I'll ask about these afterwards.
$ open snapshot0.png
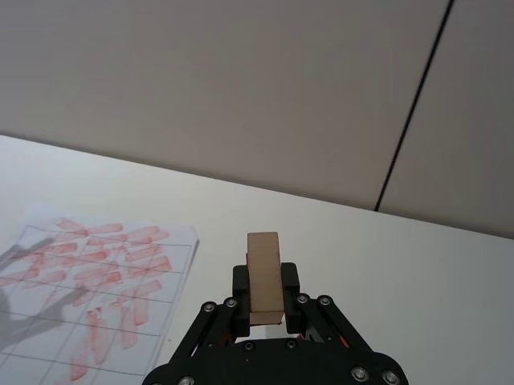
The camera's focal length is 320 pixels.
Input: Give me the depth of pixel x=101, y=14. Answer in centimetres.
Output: 35.5 cm
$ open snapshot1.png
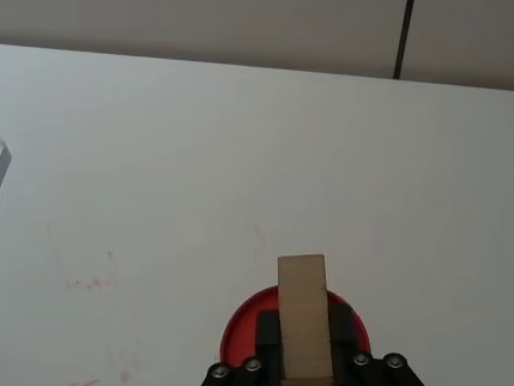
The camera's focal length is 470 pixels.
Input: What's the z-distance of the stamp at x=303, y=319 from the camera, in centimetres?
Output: 16.2 cm
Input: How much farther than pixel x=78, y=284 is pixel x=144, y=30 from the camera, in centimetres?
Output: 12.4 cm
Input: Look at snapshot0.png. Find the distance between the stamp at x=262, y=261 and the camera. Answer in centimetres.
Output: 16.8 cm
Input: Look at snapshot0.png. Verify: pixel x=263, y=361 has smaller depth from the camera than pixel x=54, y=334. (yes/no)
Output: Yes
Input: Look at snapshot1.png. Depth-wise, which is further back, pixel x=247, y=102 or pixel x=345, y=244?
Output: Pixel x=247, y=102
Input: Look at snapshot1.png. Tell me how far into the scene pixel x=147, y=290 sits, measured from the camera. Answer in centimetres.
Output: 24.3 cm
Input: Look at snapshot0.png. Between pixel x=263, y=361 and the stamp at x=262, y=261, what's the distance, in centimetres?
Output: 6.6 cm
